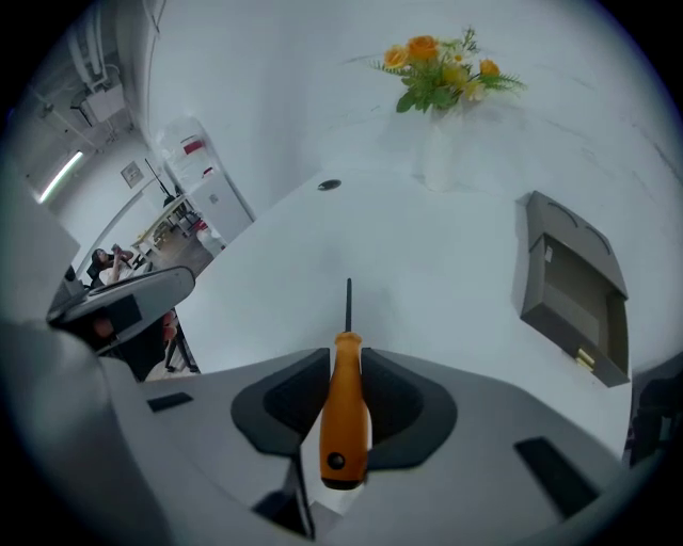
(1) What is the depth value of the small dark disc @ <329, 185>?
A: 0.828m B: 0.423m C: 0.216m D: 0.111m
Solution: B
(2) What is the depth value of the spot at pixel <466, 298>?
A: 0.327m B: 0.606m C: 0.176m
Solution: C
(3) Which is more close to camera, the spot at pixel <381, 159> or the spot at pixel <234, 178>?
A: the spot at pixel <381, 159> B: the spot at pixel <234, 178>
Solution: A
(4) Which lies at a shorter distance from the camera: the spot at pixel <414, 164> or the spot at pixel <395, 217>?
A: the spot at pixel <414, 164> B: the spot at pixel <395, 217>
Solution: B
(5) What depth does the camera see the spot at pixel <465, 296> at?
A: 0.177m B: 0.318m C: 0.099m D: 0.055m
Solution: A
